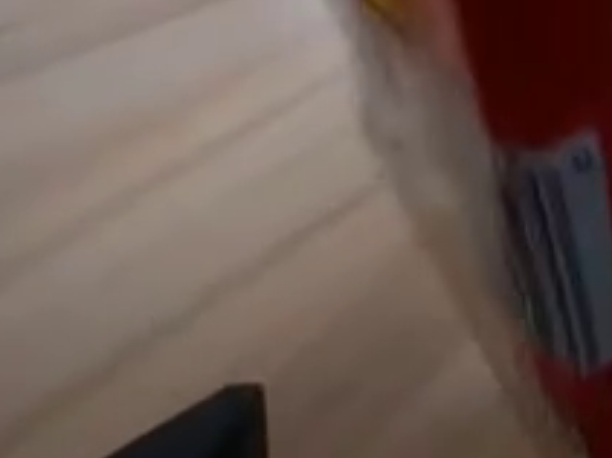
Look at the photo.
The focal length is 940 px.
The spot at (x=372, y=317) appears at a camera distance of 22.6 cm.
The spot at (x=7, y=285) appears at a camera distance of 21.2 cm.
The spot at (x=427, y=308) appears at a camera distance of 23.2 cm.
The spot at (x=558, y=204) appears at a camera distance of 8.8 cm.
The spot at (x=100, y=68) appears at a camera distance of 28.2 cm.
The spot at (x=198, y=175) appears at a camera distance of 25.4 cm.
